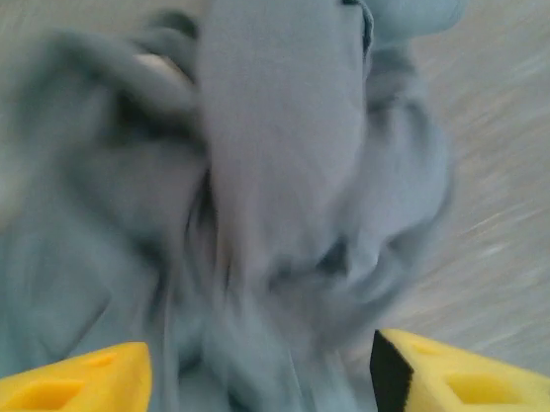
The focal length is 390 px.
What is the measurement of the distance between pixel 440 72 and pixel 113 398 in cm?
38.9

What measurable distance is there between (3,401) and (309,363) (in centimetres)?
27.3

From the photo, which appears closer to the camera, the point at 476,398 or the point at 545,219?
the point at 476,398

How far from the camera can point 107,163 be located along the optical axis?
0.243 meters

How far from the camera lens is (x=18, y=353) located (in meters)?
0.216

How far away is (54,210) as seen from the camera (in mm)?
226

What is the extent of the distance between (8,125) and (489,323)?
440 mm

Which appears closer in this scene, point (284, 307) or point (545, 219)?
point (284, 307)

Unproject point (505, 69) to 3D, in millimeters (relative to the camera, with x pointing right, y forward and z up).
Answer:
(239, 413, 141)

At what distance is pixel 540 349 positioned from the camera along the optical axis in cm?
42.9

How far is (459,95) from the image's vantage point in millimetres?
382

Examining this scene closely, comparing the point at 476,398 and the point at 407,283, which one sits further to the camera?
the point at 407,283

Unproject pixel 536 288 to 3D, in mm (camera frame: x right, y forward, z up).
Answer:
(280, 429, -88)

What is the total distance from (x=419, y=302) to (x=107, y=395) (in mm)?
332

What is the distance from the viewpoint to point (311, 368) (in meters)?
0.310

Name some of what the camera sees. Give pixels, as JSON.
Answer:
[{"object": "t-shirt", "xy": [279, 167]}]

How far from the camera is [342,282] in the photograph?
1.060 ft

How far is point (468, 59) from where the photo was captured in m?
0.389
